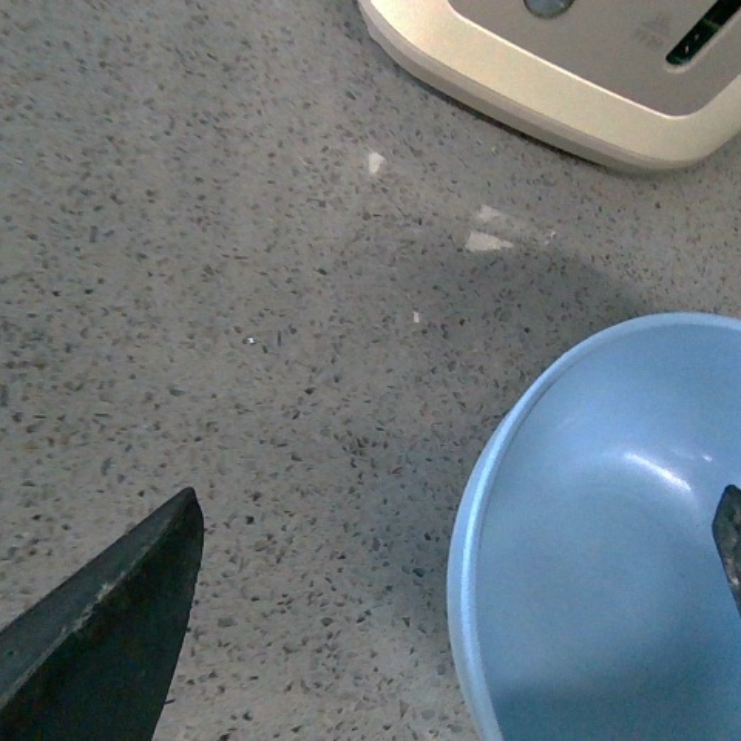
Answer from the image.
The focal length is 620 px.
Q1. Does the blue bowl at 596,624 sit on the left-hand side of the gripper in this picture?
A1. no

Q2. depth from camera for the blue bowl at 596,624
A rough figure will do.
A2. 0.18 metres

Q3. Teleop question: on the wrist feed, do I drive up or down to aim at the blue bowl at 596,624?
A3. down

